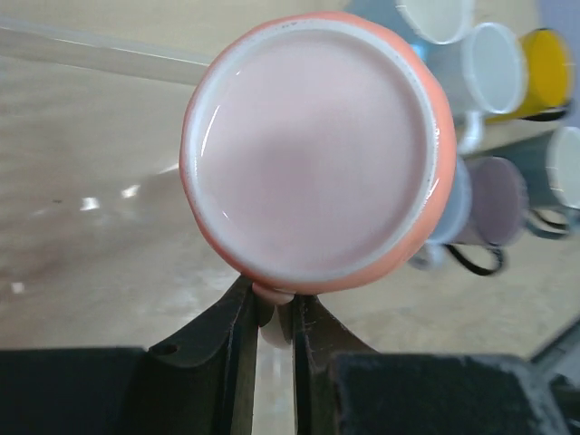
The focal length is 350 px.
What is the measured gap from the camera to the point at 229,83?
3.89 inches

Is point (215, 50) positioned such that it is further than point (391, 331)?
No

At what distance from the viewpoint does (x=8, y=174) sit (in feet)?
0.790

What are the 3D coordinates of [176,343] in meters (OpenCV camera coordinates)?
(-0.025, 0.026, 0.075)

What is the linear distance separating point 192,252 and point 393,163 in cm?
23.6

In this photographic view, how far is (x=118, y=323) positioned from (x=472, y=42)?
15.37 inches

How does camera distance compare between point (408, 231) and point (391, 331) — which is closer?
point (408, 231)

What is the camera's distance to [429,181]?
89mm

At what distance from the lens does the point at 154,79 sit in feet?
0.928

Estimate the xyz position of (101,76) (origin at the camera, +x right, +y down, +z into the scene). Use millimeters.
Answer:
(-148, -110, 266)

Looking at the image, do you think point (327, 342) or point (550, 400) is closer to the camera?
point (550, 400)

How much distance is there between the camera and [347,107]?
0.093 metres

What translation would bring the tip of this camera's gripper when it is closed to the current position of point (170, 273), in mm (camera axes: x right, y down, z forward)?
(-94, 19, 139)

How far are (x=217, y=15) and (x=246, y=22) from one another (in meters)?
0.026

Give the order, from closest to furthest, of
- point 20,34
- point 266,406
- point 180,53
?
point 20,34
point 180,53
point 266,406

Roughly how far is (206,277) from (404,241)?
0.238 m

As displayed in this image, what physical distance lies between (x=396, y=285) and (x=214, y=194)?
0.330 metres

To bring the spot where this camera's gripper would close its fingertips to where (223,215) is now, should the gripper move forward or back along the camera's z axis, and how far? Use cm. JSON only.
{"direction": "back", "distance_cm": 4.7}

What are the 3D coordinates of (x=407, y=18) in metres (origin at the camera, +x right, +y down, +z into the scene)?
(0.083, -0.150, 0.260)

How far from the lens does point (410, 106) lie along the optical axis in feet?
0.296

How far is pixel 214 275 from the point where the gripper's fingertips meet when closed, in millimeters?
168

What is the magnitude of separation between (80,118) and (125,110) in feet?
0.106

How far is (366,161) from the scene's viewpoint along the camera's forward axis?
9.3cm

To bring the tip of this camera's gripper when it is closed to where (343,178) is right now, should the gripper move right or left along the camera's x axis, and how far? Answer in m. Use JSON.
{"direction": "right", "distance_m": 0.021}

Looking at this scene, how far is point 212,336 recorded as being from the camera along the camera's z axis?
3.15 inches

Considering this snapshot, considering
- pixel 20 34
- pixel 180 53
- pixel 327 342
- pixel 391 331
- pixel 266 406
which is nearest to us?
pixel 327 342

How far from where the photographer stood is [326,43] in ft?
0.309
